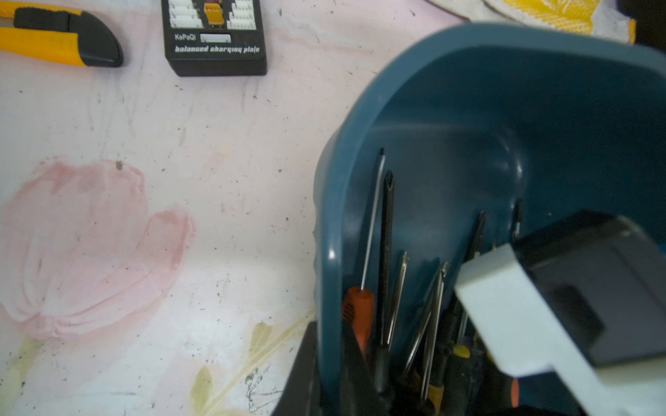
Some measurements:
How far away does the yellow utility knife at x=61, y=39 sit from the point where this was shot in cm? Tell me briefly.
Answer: 15.3 cm, roughly.
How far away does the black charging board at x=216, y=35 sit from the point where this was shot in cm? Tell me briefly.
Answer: 17.1 cm, roughly.
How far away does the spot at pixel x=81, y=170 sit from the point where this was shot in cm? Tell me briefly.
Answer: 15.9 cm, roughly.
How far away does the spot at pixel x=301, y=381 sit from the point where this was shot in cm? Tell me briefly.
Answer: 6.5 cm, roughly.
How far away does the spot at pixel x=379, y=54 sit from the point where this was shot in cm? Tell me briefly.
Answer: 21.6 cm, roughly.
